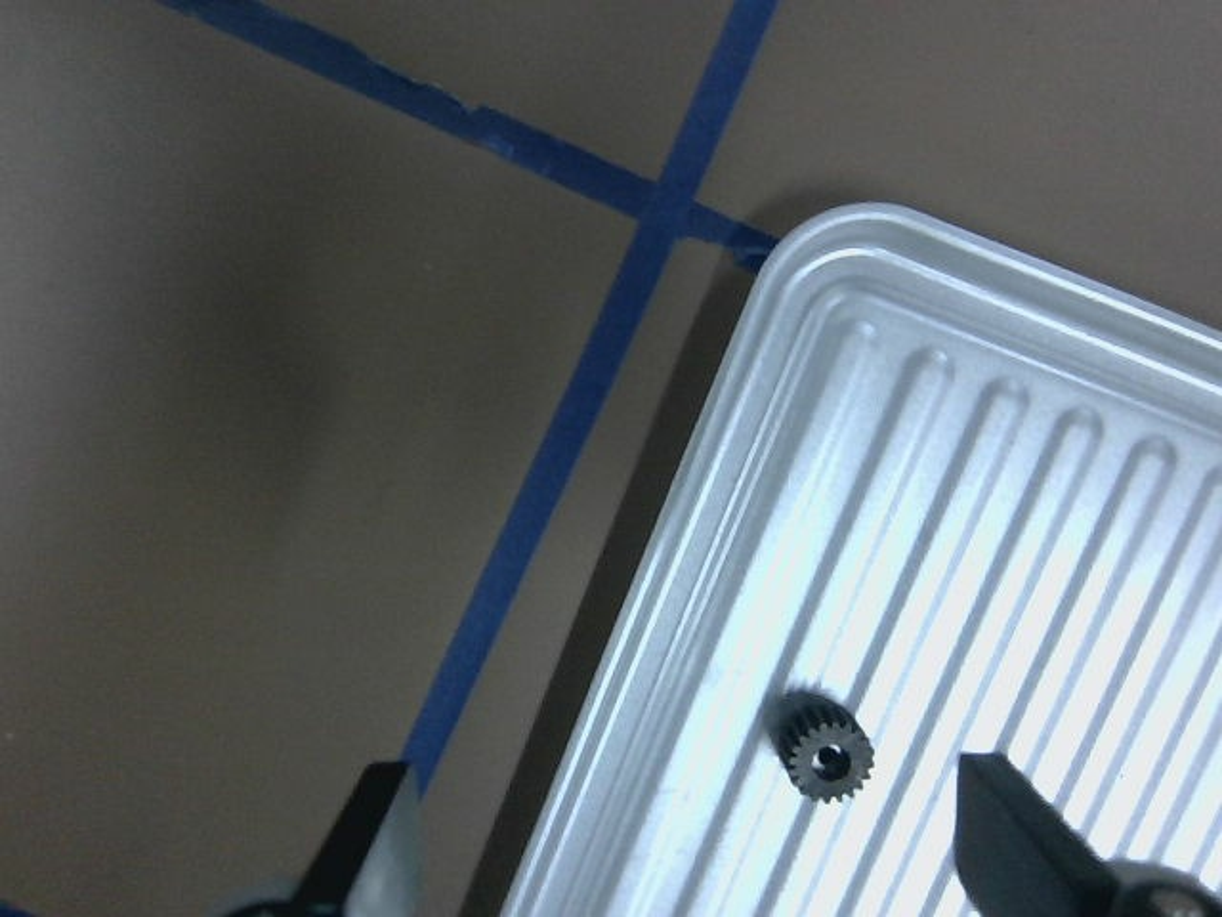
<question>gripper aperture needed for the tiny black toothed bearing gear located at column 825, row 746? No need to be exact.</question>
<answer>About 2 centimeters, judging by the image.</answer>
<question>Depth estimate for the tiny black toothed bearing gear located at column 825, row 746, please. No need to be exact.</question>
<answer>Around 21 centimeters.</answer>
